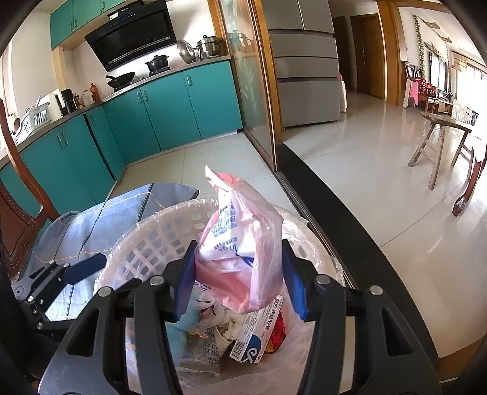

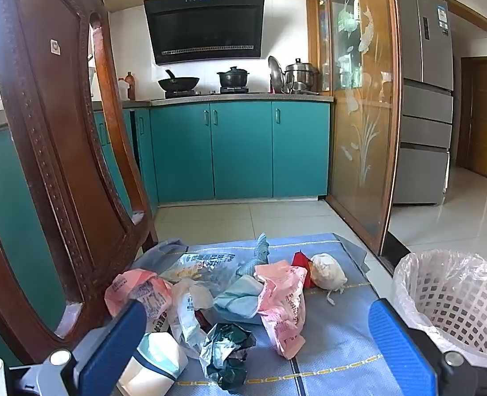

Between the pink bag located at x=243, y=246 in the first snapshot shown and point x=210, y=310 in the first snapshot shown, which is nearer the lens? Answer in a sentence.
The closer one is the pink bag located at x=243, y=246 in the first snapshot shown.
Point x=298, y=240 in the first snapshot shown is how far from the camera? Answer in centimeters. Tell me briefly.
Looks like 19.9 centimetres.
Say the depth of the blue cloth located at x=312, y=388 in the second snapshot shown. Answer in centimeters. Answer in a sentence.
It's 23.9 centimetres away.
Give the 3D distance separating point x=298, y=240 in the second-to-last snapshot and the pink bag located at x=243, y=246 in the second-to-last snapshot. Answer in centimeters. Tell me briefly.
Around 12.9 centimetres.
